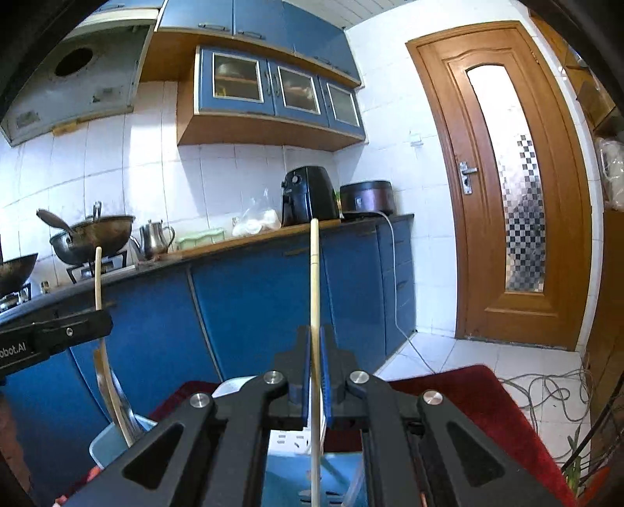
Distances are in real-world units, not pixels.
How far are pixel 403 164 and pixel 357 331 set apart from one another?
1.013m

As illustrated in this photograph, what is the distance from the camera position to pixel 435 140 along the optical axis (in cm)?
108.6

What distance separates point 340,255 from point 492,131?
3.563 feet

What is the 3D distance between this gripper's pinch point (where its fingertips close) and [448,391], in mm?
278

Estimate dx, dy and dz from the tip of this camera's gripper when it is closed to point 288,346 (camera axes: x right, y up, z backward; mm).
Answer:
(-79, -212, -631)

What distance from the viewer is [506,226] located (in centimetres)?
93.9

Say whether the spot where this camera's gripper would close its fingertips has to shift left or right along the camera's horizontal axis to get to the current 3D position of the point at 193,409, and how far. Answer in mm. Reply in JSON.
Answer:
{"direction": "left", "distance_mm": 38}

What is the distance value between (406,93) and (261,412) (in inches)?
64.67

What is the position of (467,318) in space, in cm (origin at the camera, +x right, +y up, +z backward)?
(93.3, -28.8, -120.6)

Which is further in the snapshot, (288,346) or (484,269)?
(484,269)

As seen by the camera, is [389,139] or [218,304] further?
[389,139]

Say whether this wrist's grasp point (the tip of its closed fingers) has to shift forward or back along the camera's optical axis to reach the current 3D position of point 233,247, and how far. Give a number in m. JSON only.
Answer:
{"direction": "forward", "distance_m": 0.467}

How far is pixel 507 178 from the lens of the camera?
2.830 ft

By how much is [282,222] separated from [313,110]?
0.636 metres

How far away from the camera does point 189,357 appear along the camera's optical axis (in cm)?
53.6

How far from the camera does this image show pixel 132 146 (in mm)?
744

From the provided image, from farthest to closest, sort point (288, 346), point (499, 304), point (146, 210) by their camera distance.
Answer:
1. point (499, 304)
2. point (146, 210)
3. point (288, 346)

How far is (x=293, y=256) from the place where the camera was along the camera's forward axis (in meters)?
0.763

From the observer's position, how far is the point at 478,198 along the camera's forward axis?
3.320 feet

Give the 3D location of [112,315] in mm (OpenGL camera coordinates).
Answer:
(-461, -103, -400)

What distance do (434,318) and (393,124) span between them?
4.119ft

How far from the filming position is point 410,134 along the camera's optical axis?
117.7cm

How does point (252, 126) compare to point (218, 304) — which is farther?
point (252, 126)

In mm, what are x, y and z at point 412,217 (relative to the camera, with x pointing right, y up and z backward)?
(600, 321, -1335)

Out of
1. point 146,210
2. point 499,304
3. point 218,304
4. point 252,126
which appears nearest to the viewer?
point 218,304

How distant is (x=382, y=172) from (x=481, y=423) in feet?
4.826

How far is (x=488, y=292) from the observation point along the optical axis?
1087 mm
